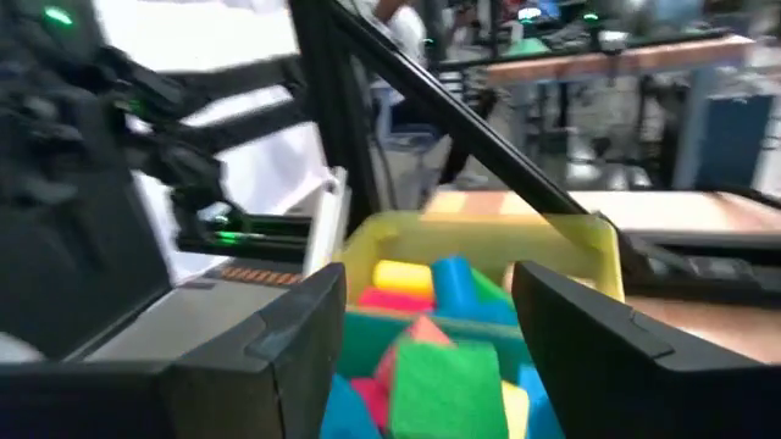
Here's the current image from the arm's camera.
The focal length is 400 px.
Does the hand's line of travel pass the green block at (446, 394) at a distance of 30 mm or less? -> No.
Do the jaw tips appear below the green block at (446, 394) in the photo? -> No.
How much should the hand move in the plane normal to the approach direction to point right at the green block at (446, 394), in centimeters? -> Aligning the claw with the green block at (446, 394) in the tool frame takes 1.1 cm to the right and 5.7 cm down.
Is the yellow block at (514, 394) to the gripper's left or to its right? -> Right for the yellow block at (514, 394).
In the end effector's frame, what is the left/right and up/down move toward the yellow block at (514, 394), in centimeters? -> It's 4.5 cm to the right and 7.7 cm down in the gripper's frame.
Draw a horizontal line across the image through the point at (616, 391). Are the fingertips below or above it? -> In the image, the fingertips are above the point at (616, 391).
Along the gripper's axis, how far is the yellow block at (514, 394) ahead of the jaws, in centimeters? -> Something like 4.0 cm.
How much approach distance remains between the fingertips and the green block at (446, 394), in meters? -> The green block at (446, 394) is 0.020 m ahead.
